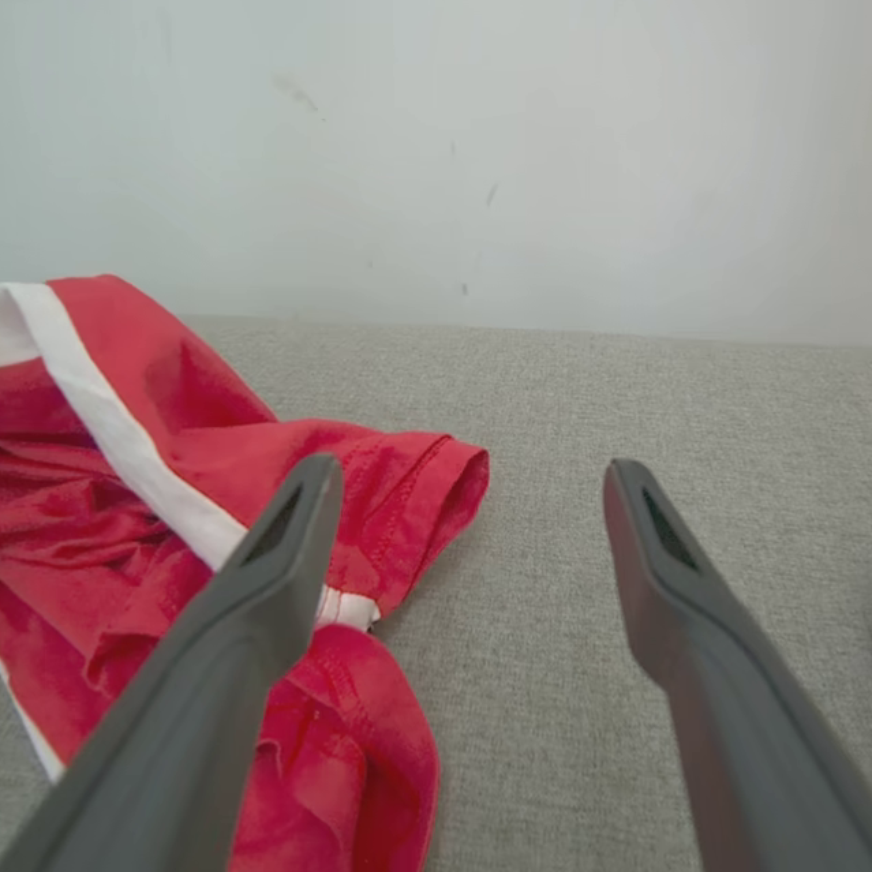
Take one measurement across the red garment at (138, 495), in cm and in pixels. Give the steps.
Actual span ≈ 11.5 cm
Edge pixels: (28, 731), (208, 348)
Span in pixels = √((208 - 28)² + (731 - 348)²) = 423 px
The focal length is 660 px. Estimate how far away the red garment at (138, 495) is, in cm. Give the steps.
Depth = focal length · actual span / span in pixels = 660 · 11.5 / 423 = 17.9 cm
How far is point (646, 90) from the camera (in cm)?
51.1
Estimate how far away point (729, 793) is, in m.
0.062
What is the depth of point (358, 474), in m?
0.194
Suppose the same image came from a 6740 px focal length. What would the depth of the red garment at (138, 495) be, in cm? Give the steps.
Depth = focal length · actual span / span in pixels = 6740 · 11.5 / 423 = 183.2 cm
